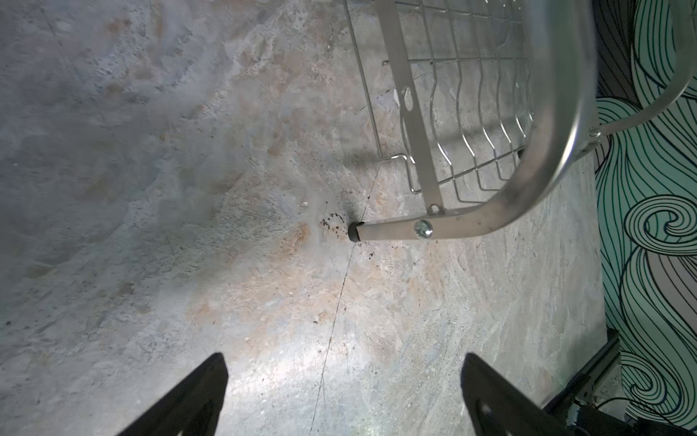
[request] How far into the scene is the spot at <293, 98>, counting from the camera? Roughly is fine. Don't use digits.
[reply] Eighteen centimetres.
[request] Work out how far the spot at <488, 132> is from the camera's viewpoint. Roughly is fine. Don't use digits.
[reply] Thirty-two centimetres.
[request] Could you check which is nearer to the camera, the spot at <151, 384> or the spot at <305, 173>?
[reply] The spot at <151, 384>.
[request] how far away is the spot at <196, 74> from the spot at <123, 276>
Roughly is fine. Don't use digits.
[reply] Twelve centimetres.
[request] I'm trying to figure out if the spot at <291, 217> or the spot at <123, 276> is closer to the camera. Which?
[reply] The spot at <123, 276>.
